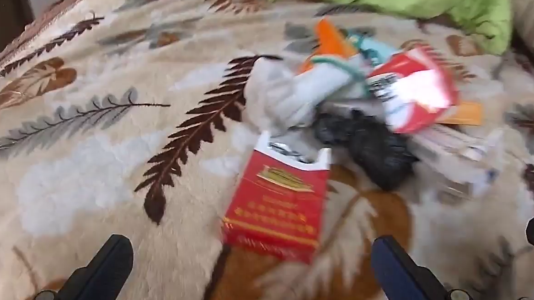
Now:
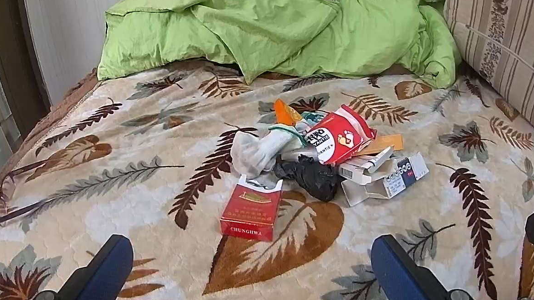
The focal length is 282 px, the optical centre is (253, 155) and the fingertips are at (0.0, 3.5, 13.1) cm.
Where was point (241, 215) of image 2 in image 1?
[259, 216]
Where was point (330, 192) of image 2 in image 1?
[399, 179]
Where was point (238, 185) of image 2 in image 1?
[256, 151]
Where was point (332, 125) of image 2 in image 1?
[406, 73]
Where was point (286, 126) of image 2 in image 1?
[340, 60]
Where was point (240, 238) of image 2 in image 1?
[253, 253]
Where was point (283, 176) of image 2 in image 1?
[328, 141]
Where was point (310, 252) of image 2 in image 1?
[365, 286]
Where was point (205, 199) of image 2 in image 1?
[198, 168]
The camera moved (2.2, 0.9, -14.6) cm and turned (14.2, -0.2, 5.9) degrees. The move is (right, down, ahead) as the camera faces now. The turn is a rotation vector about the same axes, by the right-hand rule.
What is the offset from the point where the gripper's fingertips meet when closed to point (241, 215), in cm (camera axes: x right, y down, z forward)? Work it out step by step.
Same point in image 1: (259, 216)
Lens distortion: small
Corrected for the turn = (259, 216) rotated by (-14.2, 0.2, -5.9) degrees = (271, 294)
Disparity in y = 294 − 215 = 79 px
Pixels from centre = 294 − 155 = 139 px
Depth = (focal length × move down − pixels from centre × move ahead) ÷ disparity = (282 × 0.9 − 139 × (-14.6)) ÷ 79 = (253.8 − (-2029.4)) ÷ 79 = 2283.2 ÷ 79 = 28.9 cm
Right of the camera ≈ -1.3 cm
Down from the camera ≈ 6.3 cm
From the fingertips = (right, down, depth) − fingertips = (-1.3, 6.3, 28.9) − (0.0, 3.5, 13.1) = (-1.3, 2.8, 15.8) cm
If I closed now, would that point be between the fingertips? no
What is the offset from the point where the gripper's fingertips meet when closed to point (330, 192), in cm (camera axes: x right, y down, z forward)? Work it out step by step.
Same point in image 1: (399, 179)
Lens distortion: too large to triangulate
Depth ≈ 33.2 cm
Right of the camera ≈ 9.4 cm
Down from the camera ≈ 4.5 cm
From the fingertips = (right, down, depth) − fingertips = (9.4, 4.5, 33.2) − (0.0, 3.5, 13.1) = (9.4, 1.0, 20.1) cm
If I closed now, would that point be between the fingertips? no
